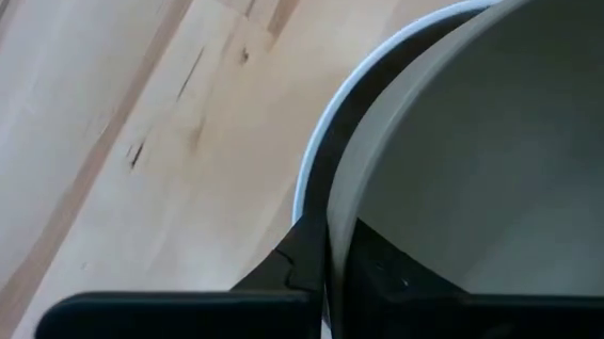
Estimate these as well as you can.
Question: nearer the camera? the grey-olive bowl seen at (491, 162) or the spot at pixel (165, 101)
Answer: grey-olive bowl seen at (491, 162)

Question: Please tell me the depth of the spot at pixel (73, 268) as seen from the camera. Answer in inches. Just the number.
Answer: 6.7

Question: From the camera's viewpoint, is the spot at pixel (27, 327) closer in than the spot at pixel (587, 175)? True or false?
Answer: false

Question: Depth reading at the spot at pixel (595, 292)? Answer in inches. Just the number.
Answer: 5.2

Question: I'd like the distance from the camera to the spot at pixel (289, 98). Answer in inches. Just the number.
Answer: 6.7

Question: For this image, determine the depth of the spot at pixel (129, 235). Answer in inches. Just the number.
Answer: 6.8

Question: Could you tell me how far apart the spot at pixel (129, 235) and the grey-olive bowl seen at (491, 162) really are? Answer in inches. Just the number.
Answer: 6.5

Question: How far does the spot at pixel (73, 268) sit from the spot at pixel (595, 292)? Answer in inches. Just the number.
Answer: 9.1

